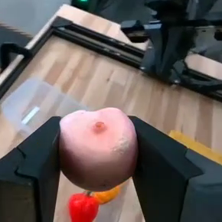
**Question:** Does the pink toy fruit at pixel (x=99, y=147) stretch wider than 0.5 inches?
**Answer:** yes

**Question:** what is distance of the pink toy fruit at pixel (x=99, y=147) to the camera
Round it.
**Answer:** around 0.08 metres

